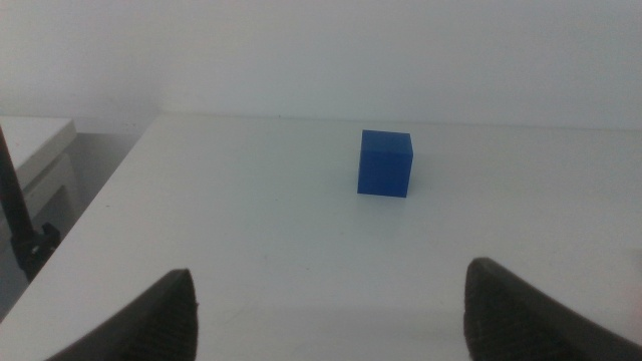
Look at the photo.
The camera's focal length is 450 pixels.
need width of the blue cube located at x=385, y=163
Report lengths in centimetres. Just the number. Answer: 5.2
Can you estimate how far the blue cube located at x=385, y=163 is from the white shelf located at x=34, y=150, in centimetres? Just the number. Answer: 41.3
